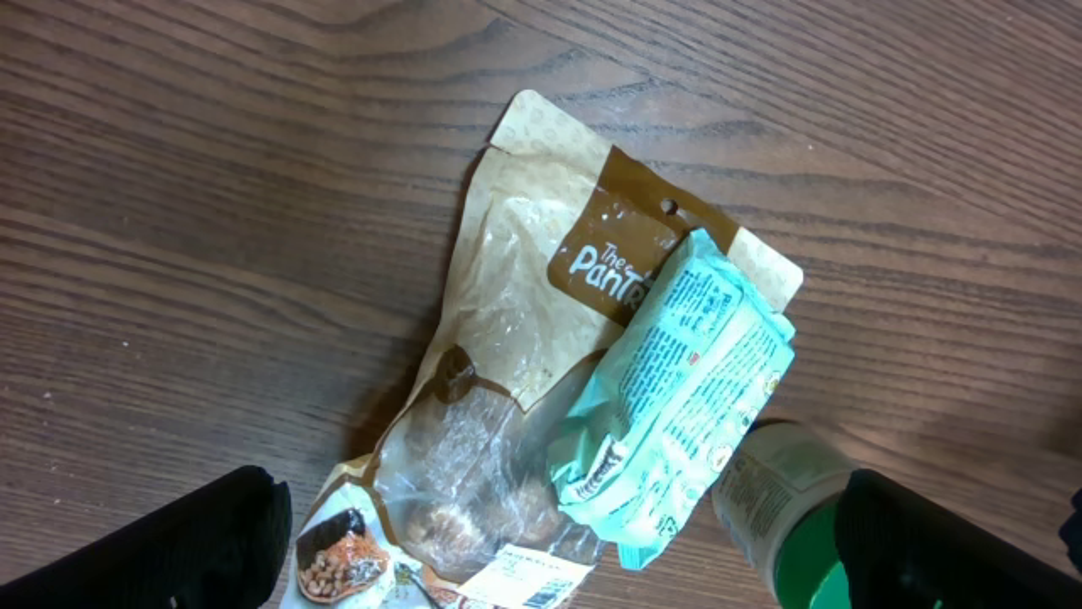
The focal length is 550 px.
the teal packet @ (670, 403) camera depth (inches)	8
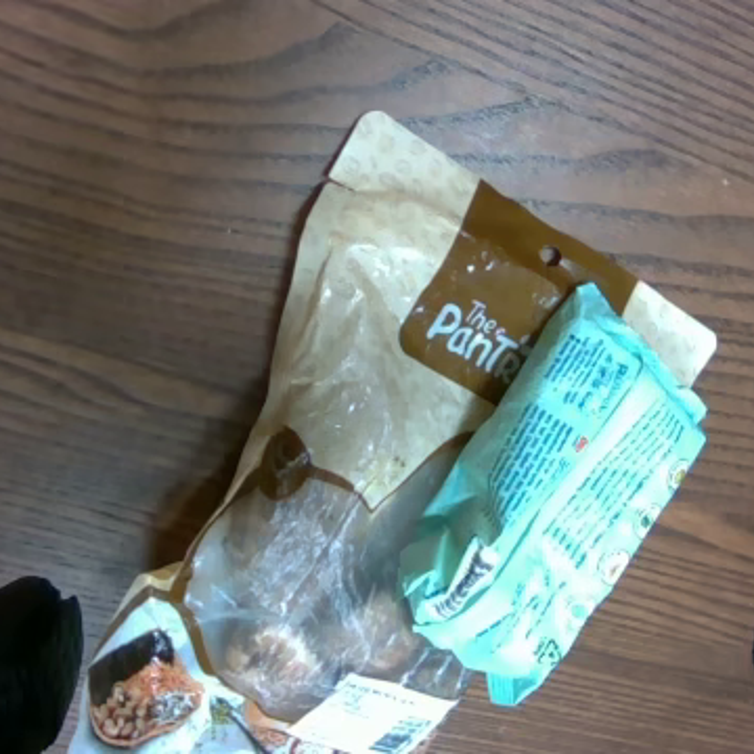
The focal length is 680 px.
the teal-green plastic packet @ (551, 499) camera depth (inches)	8
